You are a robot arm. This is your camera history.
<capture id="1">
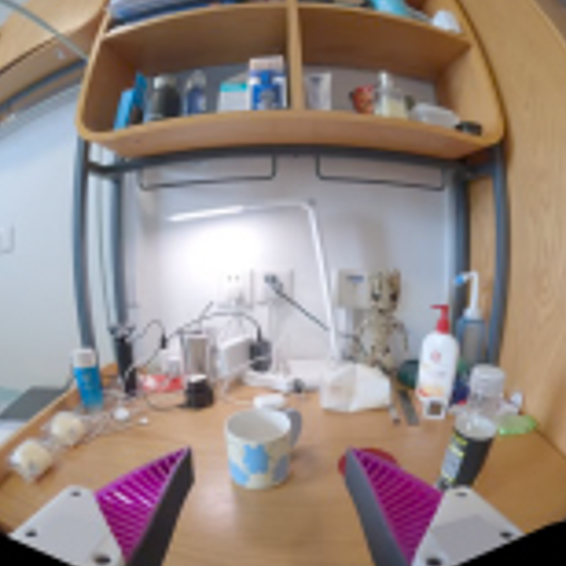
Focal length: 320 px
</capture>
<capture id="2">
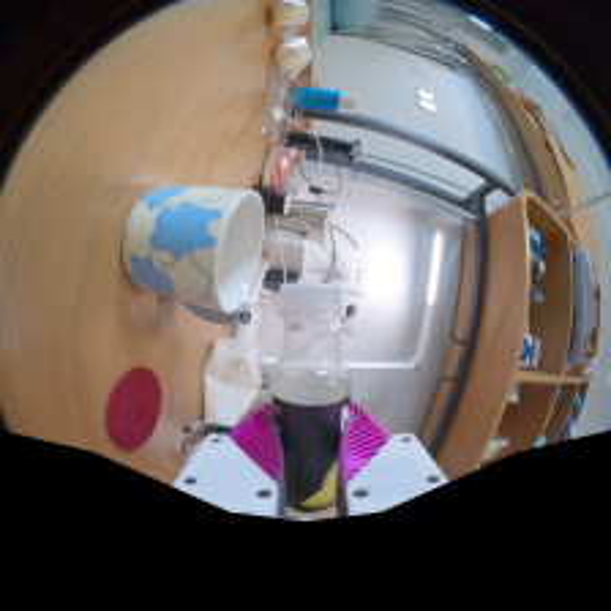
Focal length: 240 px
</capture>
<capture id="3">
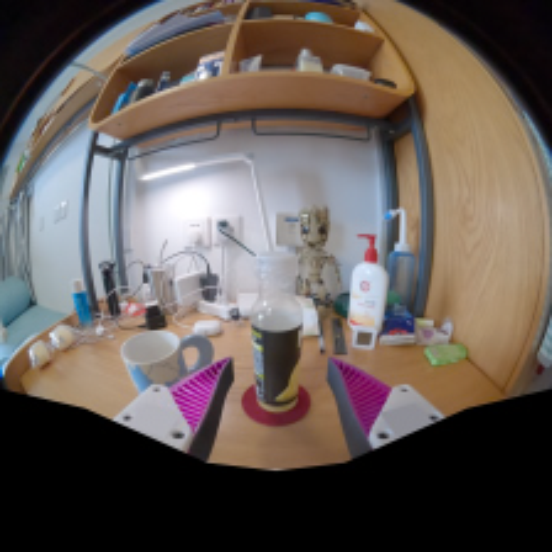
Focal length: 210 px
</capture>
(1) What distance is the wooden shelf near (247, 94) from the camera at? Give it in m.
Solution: 0.341 m
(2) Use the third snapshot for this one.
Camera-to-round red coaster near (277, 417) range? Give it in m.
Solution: 0.218 m
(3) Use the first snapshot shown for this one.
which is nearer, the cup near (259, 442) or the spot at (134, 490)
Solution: The spot at (134, 490)
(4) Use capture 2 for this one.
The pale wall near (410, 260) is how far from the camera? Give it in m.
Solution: 0.576 m
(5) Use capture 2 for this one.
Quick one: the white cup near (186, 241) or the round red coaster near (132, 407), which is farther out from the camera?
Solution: The round red coaster
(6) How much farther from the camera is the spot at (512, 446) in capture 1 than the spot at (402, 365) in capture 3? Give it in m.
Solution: 0.089 m
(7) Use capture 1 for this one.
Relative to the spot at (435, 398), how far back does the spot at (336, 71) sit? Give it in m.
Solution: 0.184 m
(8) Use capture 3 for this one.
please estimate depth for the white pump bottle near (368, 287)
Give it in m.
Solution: 0.386 m
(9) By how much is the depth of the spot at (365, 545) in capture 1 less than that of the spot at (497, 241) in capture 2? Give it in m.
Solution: 0.153 m
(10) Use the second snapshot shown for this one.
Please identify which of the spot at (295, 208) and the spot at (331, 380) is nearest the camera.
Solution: The spot at (331, 380)
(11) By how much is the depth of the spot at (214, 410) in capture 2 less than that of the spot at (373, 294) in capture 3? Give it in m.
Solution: 0.058 m
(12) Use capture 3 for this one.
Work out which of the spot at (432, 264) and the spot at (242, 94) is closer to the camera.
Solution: The spot at (242, 94)
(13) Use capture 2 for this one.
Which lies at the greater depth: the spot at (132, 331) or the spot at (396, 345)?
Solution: The spot at (396, 345)
